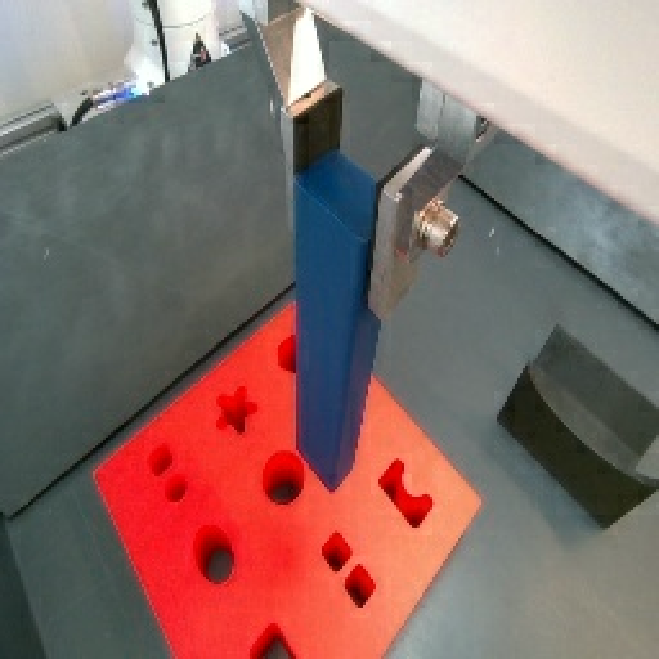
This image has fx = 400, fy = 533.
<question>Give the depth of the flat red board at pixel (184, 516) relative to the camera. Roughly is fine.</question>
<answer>31 cm.</answer>
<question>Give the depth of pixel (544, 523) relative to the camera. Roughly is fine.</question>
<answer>37 cm.</answer>
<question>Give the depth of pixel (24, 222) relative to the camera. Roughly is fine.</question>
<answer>35 cm.</answer>
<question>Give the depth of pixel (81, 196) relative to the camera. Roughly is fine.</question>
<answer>37 cm.</answer>
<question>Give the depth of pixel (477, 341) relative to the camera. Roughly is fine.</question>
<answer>47 cm.</answer>
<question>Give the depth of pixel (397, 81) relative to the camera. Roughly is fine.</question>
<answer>56 cm.</answer>
